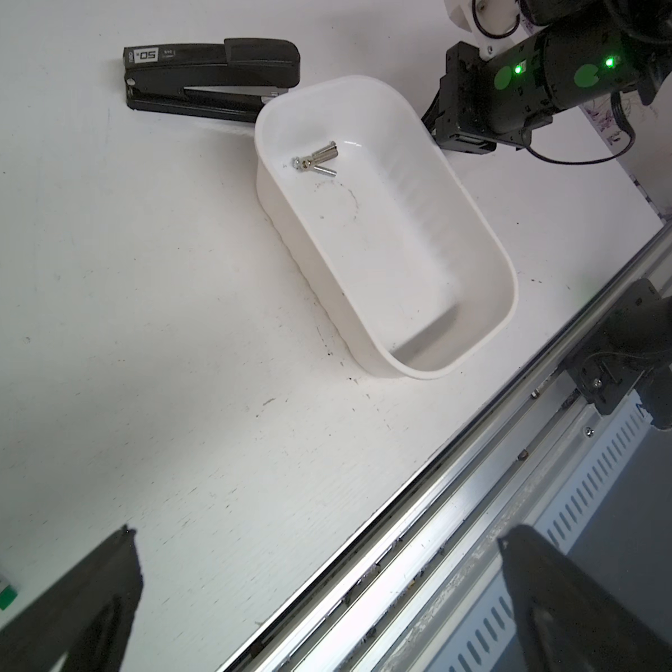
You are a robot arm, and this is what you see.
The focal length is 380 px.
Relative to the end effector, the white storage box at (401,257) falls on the right.
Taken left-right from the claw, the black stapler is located 10.8 centimetres left.
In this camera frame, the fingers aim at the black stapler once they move up.
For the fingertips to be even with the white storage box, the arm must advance 30.2 centimetres.
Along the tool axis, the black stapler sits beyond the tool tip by 31.5 centimetres.
